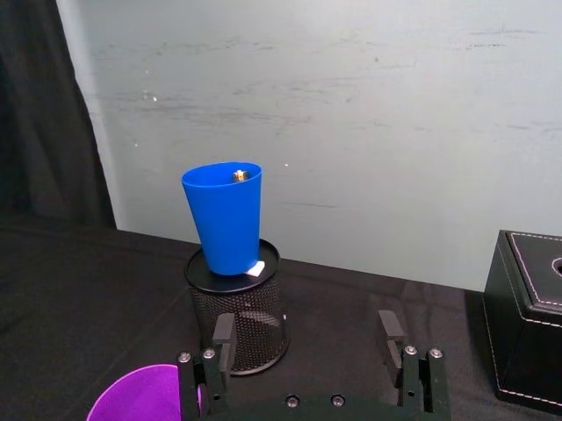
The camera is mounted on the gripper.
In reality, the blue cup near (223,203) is 5.1 cm wide.
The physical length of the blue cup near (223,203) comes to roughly 9.5 cm.
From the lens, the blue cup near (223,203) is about 24.7 cm away.
